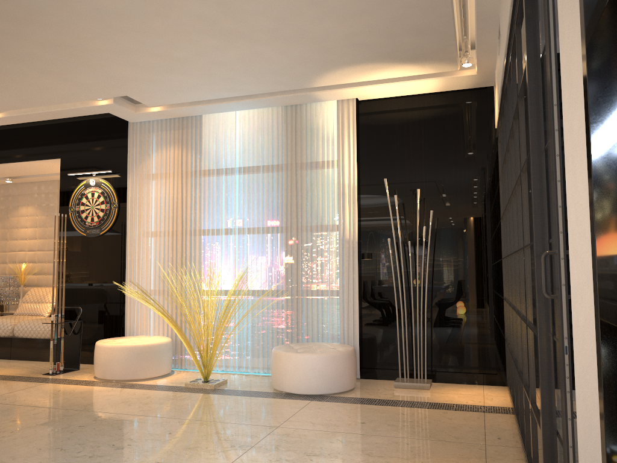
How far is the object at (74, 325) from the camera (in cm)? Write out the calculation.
Endpoints: (70, 306), (70, 335)
True size ≈ 29.5 cm
Size in pixels = 335 − 306 = 29 px
Focal length ≈ 530 px
Depth = focal length × true size ÷ size in pixels = 530 × 29.5 ÷ 29 = 539.1 cm
